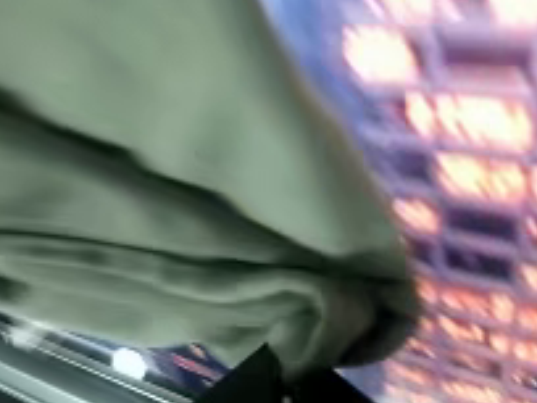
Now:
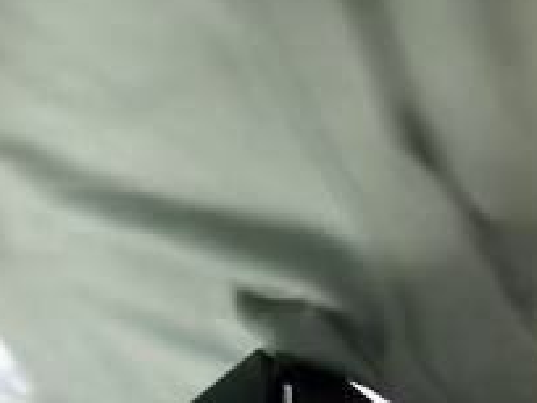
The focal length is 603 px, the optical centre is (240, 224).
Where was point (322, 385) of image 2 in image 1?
on the gripper
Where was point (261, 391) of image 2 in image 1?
on the gripper
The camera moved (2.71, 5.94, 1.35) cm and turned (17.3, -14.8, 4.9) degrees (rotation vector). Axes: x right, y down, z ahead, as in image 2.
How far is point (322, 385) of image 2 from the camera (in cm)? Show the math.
In image 1: it moves with the camera, so can't triangulate
Estimated depth ~ 12.8 cm
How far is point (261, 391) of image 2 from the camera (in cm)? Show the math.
In image 1: it moves with the camera, so can't triangulate
Estimated depth ~ 12.5 cm
